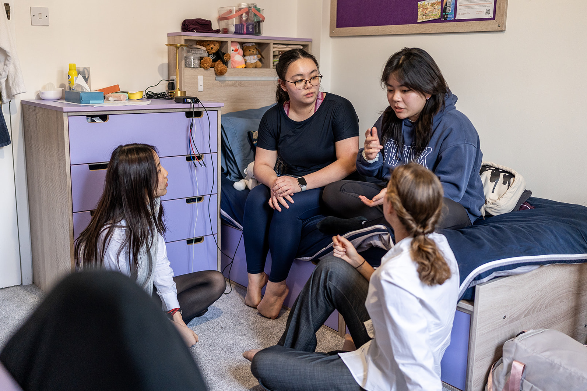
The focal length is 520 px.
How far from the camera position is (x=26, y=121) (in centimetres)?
231

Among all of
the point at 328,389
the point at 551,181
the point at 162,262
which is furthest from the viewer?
the point at 551,181

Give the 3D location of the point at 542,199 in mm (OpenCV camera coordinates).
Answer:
(1022, 18, 2115)

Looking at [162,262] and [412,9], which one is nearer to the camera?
[162,262]

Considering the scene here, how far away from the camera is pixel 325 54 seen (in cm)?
308

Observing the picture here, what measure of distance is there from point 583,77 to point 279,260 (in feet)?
4.56

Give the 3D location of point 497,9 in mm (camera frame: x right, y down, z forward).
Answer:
(881, -805, 2223)

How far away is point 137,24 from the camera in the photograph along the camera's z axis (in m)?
2.61

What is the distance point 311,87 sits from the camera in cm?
213

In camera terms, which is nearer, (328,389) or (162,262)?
(328,389)

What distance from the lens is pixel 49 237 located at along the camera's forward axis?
7.33 ft

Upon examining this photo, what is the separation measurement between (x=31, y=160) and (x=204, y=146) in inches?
30.5

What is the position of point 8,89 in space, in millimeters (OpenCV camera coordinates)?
(-1226, -456, 2215)

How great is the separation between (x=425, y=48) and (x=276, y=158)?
965mm

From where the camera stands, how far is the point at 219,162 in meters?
2.39

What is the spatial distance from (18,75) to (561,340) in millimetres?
2275

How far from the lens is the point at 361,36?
9.42 feet

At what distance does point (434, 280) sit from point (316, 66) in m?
1.24

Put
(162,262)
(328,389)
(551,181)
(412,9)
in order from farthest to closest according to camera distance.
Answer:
1. (412,9)
2. (551,181)
3. (162,262)
4. (328,389)

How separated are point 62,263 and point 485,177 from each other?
1.77m

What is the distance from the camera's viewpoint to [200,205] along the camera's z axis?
7.75 feet

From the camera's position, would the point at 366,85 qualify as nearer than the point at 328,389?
No

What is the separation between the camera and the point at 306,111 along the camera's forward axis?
2219mm
